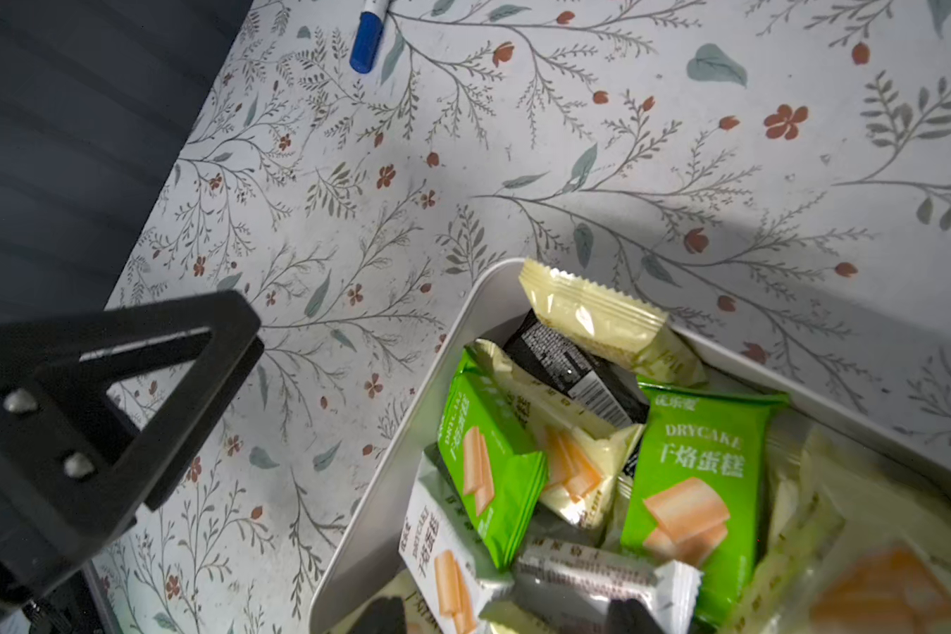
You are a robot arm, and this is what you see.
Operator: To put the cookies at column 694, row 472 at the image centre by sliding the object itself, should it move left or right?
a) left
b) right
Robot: a
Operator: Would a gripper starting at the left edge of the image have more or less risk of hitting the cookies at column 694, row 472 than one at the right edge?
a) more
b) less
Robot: b
